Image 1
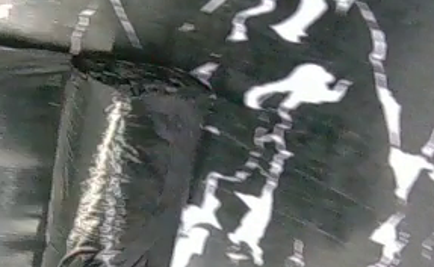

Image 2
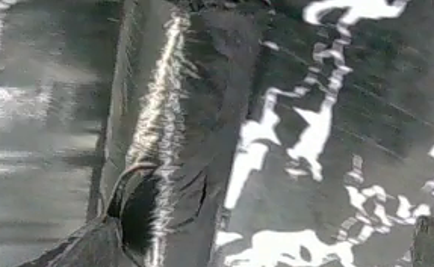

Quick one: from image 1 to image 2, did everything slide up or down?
up
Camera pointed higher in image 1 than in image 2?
yes
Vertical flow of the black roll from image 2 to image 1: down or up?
down
